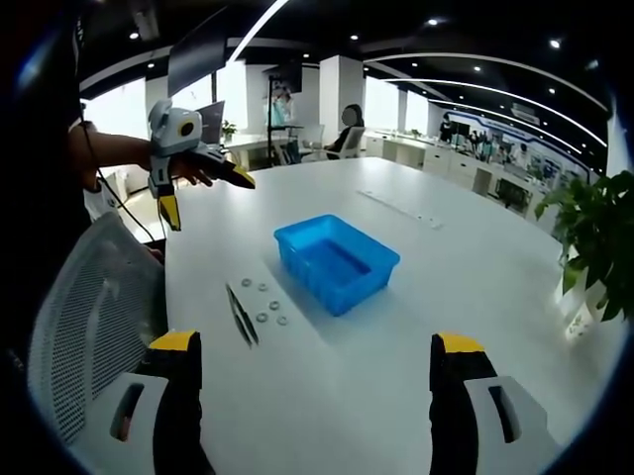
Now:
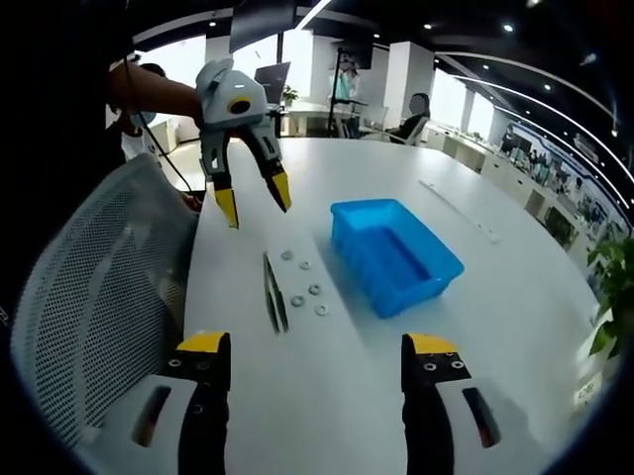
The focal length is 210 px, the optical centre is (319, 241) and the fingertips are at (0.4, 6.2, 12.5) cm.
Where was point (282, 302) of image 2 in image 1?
[249, 320]
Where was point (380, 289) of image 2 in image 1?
[328, 293]
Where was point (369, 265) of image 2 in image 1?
[314, 275]
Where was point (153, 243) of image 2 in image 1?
[130, 293]
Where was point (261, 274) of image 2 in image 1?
[227, 302]
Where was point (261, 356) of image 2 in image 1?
[240, 368]
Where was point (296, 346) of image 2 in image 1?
[266, 355]
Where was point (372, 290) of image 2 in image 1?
[321, 295]
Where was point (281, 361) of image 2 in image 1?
[258, 368]
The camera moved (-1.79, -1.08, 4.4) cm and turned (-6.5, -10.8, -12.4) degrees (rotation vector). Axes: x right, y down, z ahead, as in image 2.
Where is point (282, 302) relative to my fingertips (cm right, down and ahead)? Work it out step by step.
In image 1: (249, 320)
Lens distortion: too large to triangulate
Depth ≈ 22.4 cm
Right of the camera ≈ -4.1 cm
Down from the camera ≈ 6.8 cm
Offset = (right, down, depth) - fingertips = (-4.1, 6.8, 22.4) - (0.4, 6.2, 12.5) = (-4.5, 0.6, 9.9) cm
Between the fingers? no
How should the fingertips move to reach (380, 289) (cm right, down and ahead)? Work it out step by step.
In image 1: (328, 293)
Lens distortion: too large to triangulate
Depth ≈ 20.4 cm
Right of the camera ≈ 6.3 cm
Down from the camera ≈ 4.9 cm
Offset = (right, down, depth) - fingertips = (6.3, 4.9, 20.4) - (0.4, 6.2, 12.5) = (5.9, -1.3, 7.9) cm
Between the fingers? no
